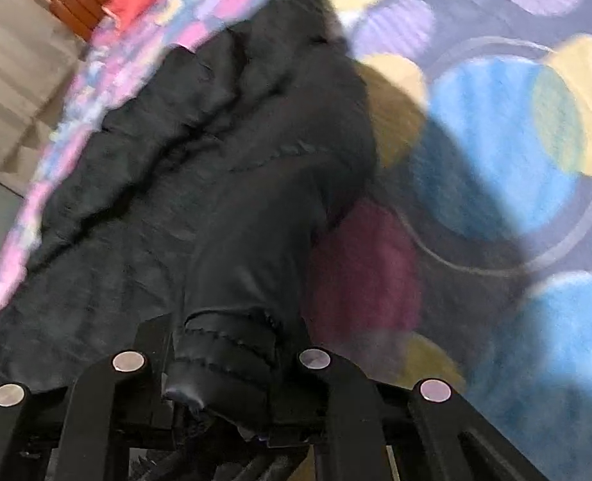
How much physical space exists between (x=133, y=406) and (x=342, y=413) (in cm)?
4.2

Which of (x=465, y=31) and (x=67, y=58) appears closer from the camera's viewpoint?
(x=465, y=31)

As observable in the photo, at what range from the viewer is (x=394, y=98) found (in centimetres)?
23.8

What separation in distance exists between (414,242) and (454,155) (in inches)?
2.04

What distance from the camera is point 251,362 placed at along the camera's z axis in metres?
0.077

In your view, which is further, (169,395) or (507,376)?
(507,376)

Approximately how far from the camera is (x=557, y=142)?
156 mm

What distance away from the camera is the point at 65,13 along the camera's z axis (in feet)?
4.856

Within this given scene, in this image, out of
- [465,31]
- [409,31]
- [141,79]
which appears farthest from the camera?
[141,79]

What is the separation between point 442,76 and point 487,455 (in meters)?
0.216

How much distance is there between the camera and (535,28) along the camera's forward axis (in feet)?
0.578

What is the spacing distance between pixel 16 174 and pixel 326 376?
2921mm

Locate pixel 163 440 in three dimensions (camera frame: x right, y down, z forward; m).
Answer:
(-0.025, 0.042, 0.070)

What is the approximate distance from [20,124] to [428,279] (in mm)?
2491

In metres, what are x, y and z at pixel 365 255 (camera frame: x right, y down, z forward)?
(0.037, 0.008, 0.207)

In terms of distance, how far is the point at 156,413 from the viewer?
71 mm

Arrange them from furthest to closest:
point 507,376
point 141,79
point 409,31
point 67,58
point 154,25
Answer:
point 67,58 → point 154,25 → point 141,79 → point 409,31 → point 507,376

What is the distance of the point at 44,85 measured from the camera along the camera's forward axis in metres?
1.729

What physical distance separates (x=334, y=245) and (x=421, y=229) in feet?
0.173

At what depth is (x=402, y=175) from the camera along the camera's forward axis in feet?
0.697

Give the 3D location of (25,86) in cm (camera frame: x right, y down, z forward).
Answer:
(-149.4, -83.9, 169.6)

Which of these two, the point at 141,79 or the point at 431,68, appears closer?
the point at 431,68

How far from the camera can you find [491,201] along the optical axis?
0.173m
